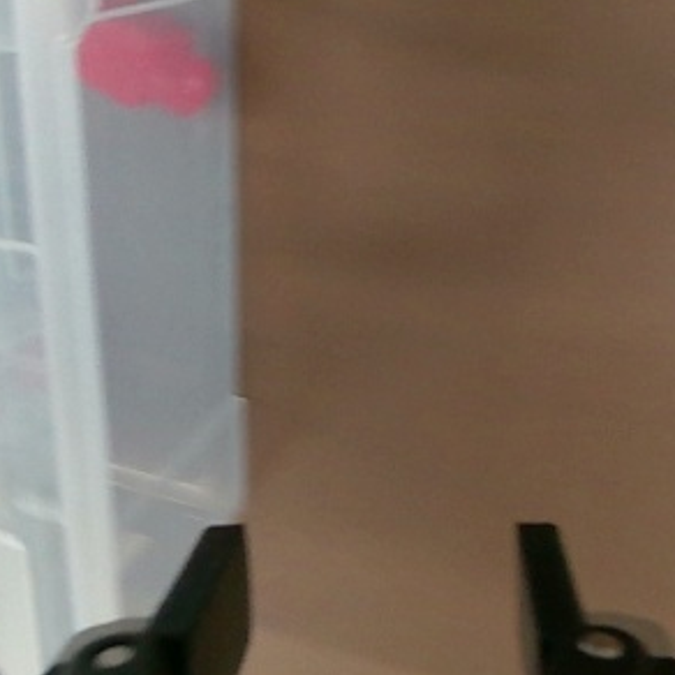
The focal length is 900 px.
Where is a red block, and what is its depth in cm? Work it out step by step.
Position in the image: (144, 65)
Edges: (141, 108), (156, 14)
Size in pixels = √((156 − 141)² + (108 − 14)²) = 95 px
True size ≈ 3.5 cm
Distance from the camera = focal length × true size / size in pixels = 900 × 3.5 / 95 = 33.2 cm
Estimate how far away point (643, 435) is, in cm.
36.9
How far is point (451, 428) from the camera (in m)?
0.395
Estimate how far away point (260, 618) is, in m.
0.464
